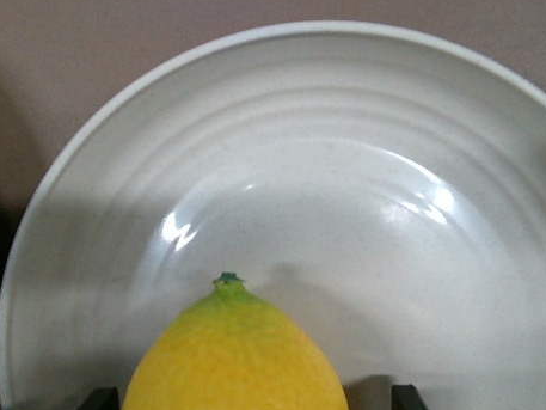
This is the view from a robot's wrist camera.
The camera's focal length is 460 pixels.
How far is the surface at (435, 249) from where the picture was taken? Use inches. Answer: The depth is 5.6 in.
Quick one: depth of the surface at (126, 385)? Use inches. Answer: Somewhere near 6.2 in.
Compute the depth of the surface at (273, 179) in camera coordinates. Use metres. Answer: Its depth is about 0.147 m.
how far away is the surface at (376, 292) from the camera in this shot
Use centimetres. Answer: The depth is 14.4 cm.
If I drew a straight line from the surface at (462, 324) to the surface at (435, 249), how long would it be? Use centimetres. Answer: Roughly 2.5 cm.
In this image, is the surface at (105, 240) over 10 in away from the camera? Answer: Nope.
